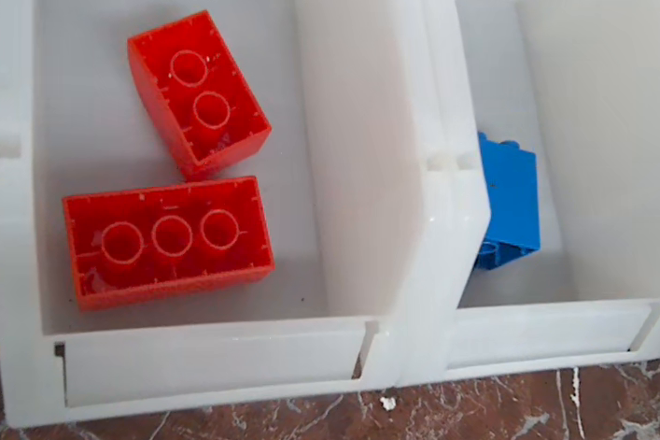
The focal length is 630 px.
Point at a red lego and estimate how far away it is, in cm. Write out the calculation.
Location: (194, 92)
Edges: (151, 119), (240, 70)
Size in pixels = √((240 - 151)² + (119 - 70)²) = 102 px
True size ≈ 3.6 cm
Depth = focal length × true size / size in pixels = 630 × 3.6 / 102 = 22.2 cm
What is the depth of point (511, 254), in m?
0.25
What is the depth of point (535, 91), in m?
0.30
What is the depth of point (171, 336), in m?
0.18
